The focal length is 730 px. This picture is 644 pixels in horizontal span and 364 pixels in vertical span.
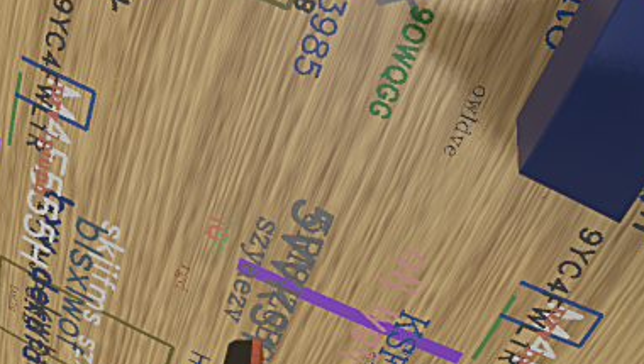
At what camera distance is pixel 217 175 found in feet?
0.904

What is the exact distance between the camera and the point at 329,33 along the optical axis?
241mm

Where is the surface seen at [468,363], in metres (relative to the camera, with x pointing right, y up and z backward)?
(0.059, -0.075, -0.288)

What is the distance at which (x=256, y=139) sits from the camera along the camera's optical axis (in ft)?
0.869

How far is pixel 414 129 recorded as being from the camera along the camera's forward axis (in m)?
0.249

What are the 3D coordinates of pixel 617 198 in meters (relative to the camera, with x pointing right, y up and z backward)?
(0.084, -0.006, -0.195)

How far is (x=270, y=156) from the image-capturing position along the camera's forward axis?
26.7 centimetres

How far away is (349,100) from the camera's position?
0.250m

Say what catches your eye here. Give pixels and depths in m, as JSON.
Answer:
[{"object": "block", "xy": [617, 92], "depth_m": 0.182}]

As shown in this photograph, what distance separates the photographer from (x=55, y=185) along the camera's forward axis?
298 millimetres

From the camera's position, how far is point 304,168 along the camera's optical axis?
266 mm
